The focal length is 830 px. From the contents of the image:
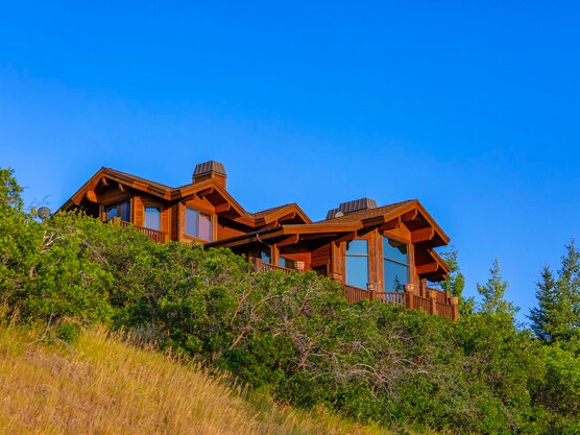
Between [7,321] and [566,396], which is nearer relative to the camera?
[7,321]

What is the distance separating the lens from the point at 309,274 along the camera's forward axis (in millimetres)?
20924

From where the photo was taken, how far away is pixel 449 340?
2413cm

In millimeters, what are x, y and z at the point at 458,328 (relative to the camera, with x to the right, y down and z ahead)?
(5072, 3329, 24894)

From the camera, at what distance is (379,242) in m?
30.2

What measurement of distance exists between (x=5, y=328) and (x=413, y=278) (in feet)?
68.7

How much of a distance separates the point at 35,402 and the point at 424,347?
44.4 ft

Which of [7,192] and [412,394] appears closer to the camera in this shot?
[7,192]

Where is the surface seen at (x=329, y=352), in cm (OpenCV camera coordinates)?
(83, 286, 1755)

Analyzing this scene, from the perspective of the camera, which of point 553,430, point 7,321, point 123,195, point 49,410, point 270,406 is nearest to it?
point 49,410

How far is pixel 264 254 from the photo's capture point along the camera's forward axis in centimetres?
2953

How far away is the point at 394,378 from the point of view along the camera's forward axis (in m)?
19.6

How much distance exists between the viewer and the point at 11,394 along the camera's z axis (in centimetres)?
1053

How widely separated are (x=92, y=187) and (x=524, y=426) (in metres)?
18.3

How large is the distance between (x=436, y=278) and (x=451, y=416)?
13717mm

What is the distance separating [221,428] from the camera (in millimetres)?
12207

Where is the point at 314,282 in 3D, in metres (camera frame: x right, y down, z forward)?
(0.61, 1.61, 20.52)

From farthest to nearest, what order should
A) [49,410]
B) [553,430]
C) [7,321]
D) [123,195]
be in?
1. [123,195]
2. [553,430]
3. [7,321]
4. [49,410]

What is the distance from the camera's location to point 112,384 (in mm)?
12303

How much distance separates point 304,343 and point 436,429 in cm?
568

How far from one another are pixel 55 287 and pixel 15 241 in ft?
3.38

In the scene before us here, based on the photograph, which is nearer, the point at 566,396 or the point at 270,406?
the point at 270,406

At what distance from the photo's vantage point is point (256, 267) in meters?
23.9
